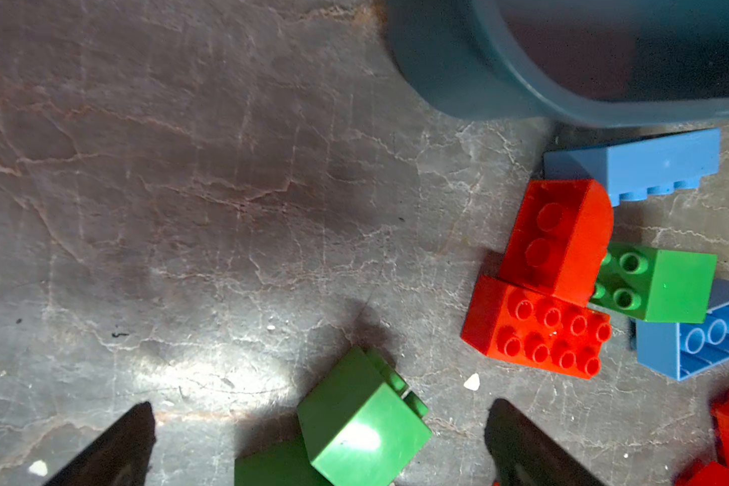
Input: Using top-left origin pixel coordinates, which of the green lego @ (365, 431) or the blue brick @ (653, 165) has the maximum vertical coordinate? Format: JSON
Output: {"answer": "the green lego"}
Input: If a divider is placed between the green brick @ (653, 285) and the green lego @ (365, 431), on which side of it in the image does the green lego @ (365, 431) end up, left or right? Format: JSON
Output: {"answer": "left"}
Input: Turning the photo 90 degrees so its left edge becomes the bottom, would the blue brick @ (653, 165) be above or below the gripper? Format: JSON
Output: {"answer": "above"}
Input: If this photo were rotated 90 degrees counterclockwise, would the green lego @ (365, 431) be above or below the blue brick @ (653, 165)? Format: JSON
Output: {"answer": "below"}
